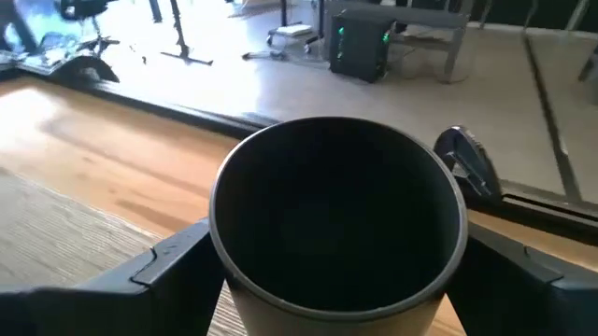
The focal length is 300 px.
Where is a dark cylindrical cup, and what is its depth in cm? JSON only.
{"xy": [336, 218], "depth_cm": 13.2}
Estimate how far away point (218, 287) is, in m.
0.090
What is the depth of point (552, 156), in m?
1.798
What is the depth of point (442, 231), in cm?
9.2
